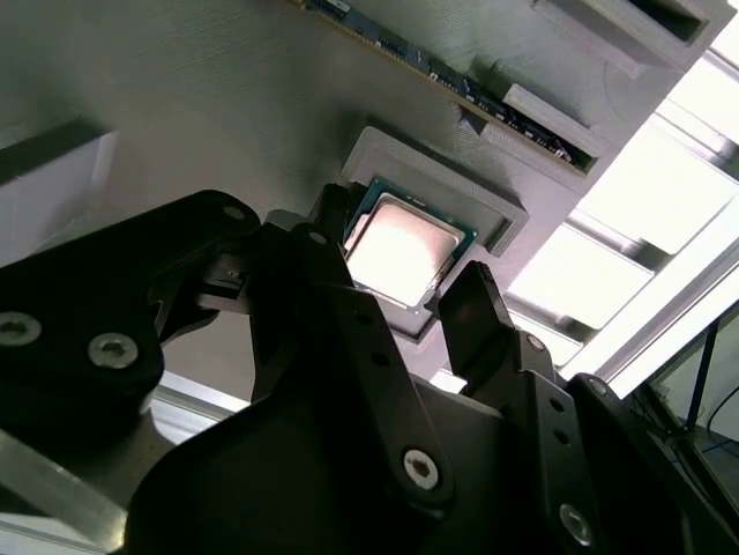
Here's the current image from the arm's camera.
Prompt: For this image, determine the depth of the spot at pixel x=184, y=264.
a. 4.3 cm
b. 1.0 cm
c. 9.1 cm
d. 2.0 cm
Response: c

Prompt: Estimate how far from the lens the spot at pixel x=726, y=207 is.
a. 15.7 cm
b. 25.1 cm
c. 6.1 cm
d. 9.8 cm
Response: a

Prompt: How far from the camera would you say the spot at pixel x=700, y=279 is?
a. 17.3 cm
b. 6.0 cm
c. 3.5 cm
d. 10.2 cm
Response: a

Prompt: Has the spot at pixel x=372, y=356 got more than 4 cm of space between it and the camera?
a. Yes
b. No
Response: a

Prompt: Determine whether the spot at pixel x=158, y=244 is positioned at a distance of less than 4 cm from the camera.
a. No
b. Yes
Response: a

